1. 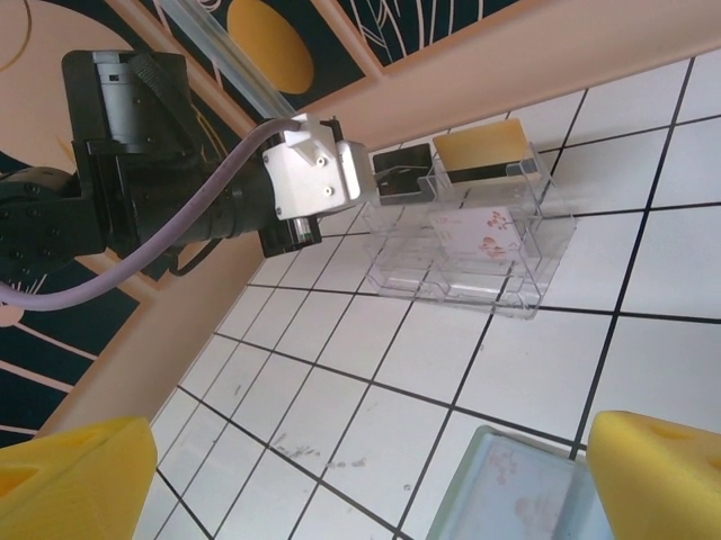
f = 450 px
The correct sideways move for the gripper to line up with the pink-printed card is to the right.
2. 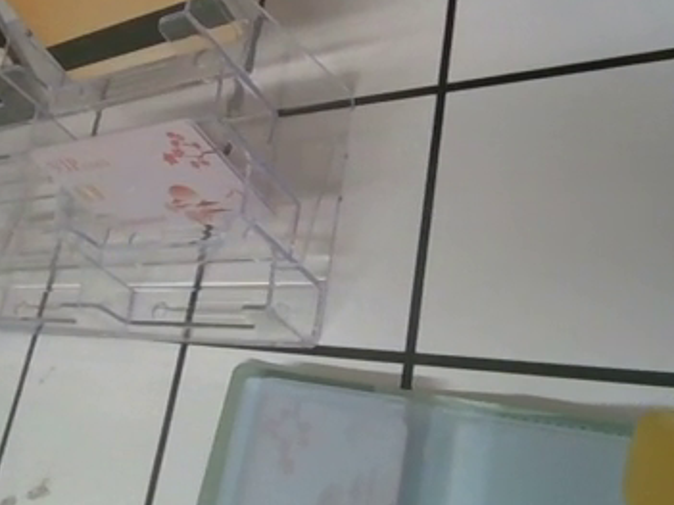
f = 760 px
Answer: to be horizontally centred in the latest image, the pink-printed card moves right.
